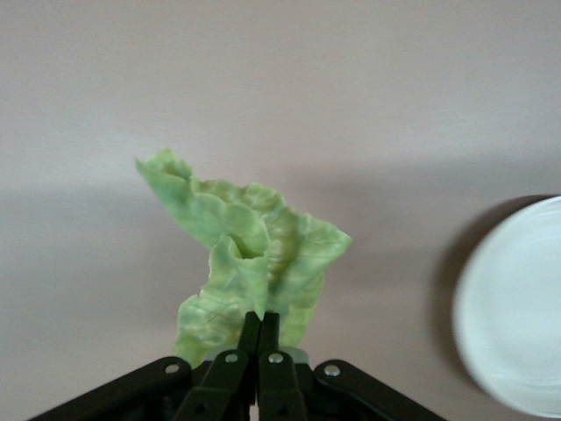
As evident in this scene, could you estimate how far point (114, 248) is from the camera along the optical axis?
0.975 ft

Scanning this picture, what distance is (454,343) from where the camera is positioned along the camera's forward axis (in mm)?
311

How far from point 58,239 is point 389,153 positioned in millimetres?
297

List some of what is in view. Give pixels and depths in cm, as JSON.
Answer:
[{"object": "beige-pink plate", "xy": [516, 307], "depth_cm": 29.3}, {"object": "ruffled green leaf", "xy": [249, 255], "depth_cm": 16.4}]

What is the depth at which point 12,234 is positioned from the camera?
29.6cm

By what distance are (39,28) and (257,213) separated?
0.868ft

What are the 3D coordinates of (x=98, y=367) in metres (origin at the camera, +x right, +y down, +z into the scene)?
(-0.172, 0.142, 0.313)

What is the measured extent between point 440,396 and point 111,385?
318mm

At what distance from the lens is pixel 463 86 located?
0.28 metres

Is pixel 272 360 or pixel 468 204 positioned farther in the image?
pixel 468 204

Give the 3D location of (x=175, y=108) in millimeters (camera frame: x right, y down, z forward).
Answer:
(-89, -88, 282)

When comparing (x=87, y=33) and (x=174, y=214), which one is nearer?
(x=174, y=214)

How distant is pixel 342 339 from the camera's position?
1.019ft

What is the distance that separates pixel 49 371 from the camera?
12.33 inches

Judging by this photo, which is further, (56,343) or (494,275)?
(56,343)

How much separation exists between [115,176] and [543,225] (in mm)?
366

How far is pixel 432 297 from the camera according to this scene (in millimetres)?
305

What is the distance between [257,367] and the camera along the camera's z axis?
12.5cm
